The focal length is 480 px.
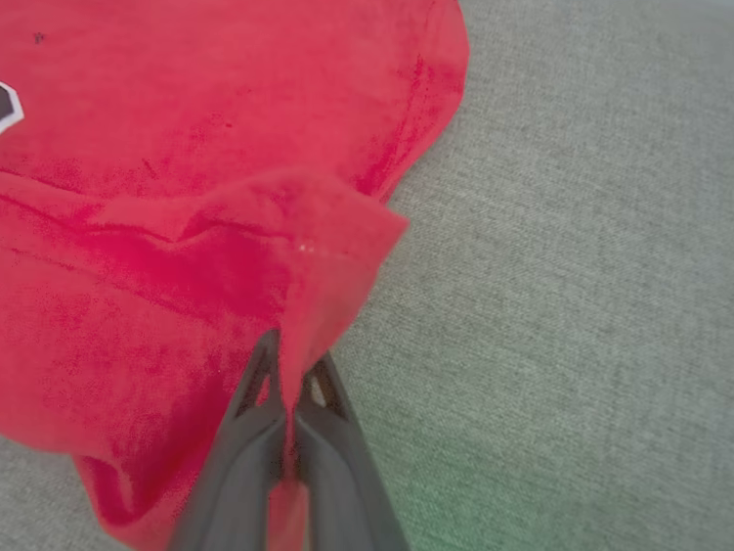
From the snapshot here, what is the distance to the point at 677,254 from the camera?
16.6 cm

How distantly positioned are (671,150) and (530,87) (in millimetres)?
53

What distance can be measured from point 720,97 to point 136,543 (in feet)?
0.83

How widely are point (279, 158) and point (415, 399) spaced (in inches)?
3.29

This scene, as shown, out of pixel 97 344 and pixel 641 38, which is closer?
pixel 97 344

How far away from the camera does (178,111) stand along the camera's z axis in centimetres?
15.6

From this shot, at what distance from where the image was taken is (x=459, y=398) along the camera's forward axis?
0.14 metres

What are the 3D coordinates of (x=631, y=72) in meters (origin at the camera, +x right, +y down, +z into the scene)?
(0.100, -0.078, 0.205)

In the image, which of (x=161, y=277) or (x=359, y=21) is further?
(x=359, y=21)

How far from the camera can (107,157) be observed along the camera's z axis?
0.14 metres

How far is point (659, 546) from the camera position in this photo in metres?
0.13

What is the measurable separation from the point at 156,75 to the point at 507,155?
0.12 metres

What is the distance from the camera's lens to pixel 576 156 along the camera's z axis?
7.03 inches

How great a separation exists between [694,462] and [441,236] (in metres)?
0.09

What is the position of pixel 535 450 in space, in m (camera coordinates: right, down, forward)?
(0.043, 0.046, 0.132)

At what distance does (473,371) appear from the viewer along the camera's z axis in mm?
139

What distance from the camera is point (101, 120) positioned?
151 mm

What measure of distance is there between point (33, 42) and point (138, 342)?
0.13 meters

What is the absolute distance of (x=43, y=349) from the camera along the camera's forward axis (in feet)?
0.38

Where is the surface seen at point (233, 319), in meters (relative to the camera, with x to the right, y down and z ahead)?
(-0.036, 0.012, 0.124)
